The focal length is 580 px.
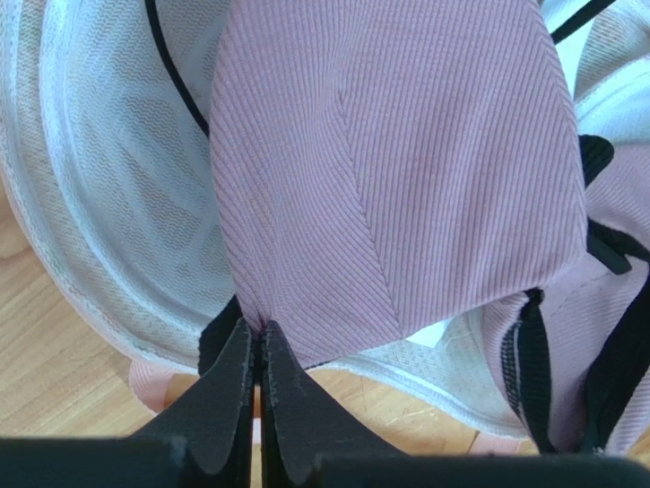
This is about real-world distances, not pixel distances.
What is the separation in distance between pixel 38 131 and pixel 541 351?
18.1 centimetres

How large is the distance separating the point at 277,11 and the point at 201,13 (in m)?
0.042

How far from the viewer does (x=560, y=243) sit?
17.4 cm

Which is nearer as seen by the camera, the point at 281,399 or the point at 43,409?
the point at 281,399

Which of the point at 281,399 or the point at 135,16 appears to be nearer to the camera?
the point at 281,399

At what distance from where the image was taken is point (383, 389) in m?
0.254

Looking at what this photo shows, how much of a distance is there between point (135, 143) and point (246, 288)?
0.210ft

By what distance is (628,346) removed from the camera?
0.238 m

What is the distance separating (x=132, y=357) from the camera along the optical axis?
183 mm

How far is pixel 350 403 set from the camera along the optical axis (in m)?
0.249

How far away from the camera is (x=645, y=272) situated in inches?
9.44

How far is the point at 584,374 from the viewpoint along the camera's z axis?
0.233m

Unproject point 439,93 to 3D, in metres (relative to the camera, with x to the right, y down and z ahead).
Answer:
(0.030, -0.041, 0.163)

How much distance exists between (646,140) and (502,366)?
107 mm

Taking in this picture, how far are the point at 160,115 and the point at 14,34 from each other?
0.151 ft

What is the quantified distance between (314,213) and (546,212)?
68 millimetres

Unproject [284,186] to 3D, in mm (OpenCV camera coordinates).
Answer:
(-11, -15, 148)

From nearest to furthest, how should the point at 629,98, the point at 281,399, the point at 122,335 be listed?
the point at 281,399 → the point at 122,335 → the point at 629,98

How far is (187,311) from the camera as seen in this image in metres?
0.185

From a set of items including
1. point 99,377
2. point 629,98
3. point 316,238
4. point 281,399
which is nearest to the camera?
point 281,399

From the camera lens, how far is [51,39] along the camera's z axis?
0.481 feet

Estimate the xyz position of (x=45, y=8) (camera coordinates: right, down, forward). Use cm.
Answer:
(-7.2, -6.1, 14.4)
